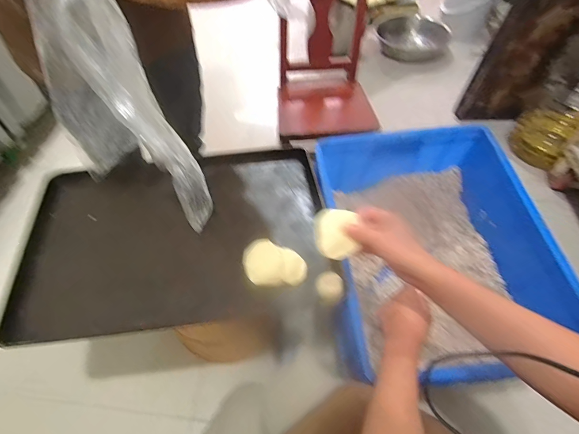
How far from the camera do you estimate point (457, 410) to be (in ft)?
2.89

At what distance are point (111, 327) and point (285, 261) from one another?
0.33 metres

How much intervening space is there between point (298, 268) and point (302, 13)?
821 millimetres

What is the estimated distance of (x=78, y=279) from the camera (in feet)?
2.04

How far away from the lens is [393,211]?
0.93 m

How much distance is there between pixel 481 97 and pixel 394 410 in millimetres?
1402

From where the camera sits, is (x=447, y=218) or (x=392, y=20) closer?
(x=447, y=218)

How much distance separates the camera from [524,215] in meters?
0.75

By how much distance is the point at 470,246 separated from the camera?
84.9 cm

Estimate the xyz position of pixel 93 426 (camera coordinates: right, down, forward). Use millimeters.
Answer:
(-493, 526, 828)

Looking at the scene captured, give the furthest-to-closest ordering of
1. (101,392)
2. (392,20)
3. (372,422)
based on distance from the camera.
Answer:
1. (392,20)
2. (101,392)
3. (372,422)

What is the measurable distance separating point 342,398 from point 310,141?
816mm

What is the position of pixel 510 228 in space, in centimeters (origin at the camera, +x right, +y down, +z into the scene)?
(46.6, 2.4, 78.1)

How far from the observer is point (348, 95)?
119.3 centimetres

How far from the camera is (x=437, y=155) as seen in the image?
86.4 cm

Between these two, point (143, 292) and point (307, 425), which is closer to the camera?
point (307, 425)

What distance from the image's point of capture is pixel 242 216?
768 millimetres

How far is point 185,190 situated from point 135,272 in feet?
0.68

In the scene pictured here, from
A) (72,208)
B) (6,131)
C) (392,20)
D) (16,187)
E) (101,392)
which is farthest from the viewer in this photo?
(392,20)

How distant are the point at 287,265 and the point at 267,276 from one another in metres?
0.04

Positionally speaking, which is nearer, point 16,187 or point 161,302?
point 161,302

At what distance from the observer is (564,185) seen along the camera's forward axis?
1.24 meters

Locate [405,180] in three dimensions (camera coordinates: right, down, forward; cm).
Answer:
(29.2, -9.2, 91.3)
